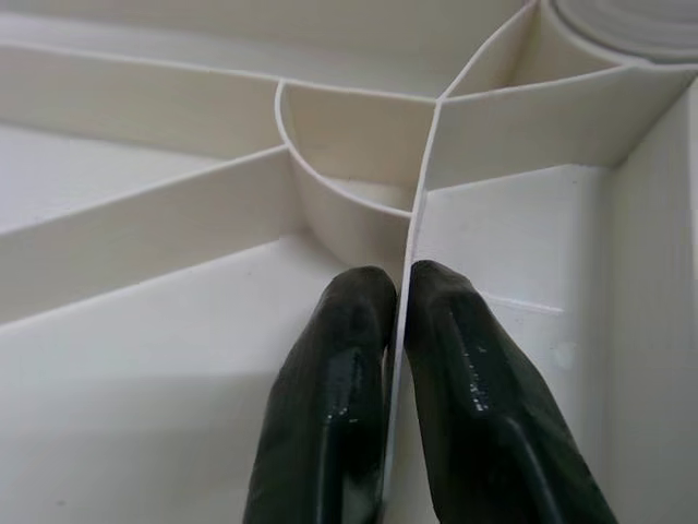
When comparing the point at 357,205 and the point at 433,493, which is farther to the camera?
the point at 357,205

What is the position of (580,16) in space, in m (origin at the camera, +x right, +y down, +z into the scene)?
(0.053, -0.057, 0.102)

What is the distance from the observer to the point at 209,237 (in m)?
0.12

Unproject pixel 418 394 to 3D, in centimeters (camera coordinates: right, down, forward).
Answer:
(1.1, 2.2, 7.4)

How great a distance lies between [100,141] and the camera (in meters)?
0.16

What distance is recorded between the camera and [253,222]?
12.3 cm

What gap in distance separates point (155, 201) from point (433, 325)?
78 millimetres

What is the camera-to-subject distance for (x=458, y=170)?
127 mm

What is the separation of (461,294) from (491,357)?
13 millimetres

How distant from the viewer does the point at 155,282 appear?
0.434 ft

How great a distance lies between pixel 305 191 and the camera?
11.3cm

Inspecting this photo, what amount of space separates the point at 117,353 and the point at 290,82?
89mm

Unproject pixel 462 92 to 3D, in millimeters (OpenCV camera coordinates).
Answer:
(30, -47, 121)

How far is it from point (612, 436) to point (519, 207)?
0.06 meters

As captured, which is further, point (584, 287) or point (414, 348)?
point (584, 287)

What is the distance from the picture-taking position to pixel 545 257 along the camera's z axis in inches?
4.79

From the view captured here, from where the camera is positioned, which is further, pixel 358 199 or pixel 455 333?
pixel 358 199

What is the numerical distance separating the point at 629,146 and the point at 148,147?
0.506 feet

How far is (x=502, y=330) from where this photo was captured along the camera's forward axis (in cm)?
6.9

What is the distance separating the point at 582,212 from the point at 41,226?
0.14 metres

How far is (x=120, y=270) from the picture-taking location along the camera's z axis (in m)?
0.13
